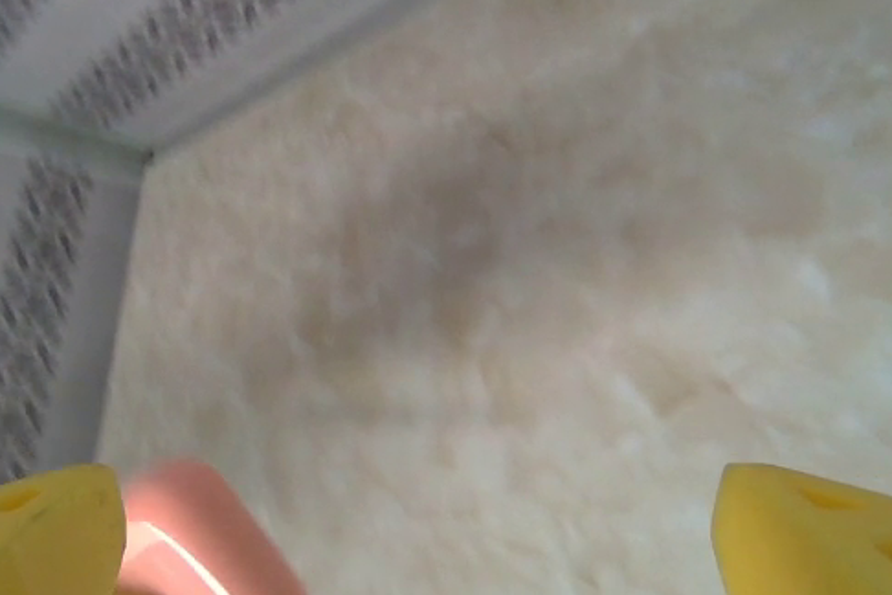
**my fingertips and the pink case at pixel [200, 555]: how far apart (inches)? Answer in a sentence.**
Right now, the pink case is 3.7 inches from the gripper tips.

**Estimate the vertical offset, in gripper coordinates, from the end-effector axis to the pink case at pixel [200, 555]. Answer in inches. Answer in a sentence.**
The TCP, moving up or down in the gripper's frame to center on the pink case at pixel [200, 555], needs to go 2.6 inches down.

